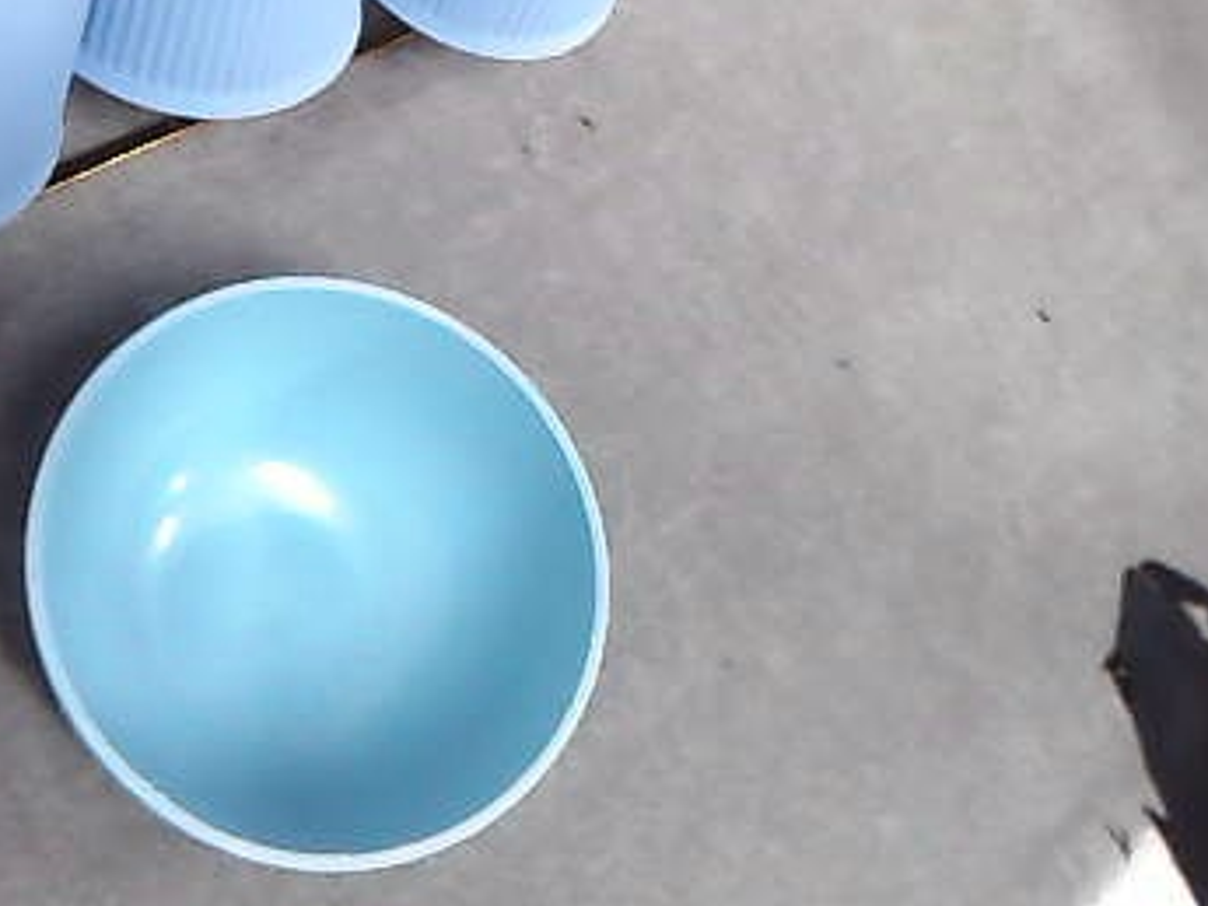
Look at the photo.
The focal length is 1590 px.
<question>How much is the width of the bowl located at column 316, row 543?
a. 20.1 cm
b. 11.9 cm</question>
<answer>b</answer>
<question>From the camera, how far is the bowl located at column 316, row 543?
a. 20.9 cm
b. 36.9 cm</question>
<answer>b</answer>
